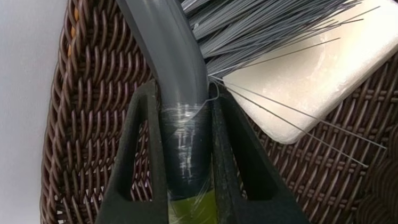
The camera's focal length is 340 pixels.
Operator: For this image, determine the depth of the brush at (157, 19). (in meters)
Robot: approximately 0.099 meters
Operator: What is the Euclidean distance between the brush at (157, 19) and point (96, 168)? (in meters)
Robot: approximately 0.150 meters
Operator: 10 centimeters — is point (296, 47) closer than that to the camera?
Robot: nope
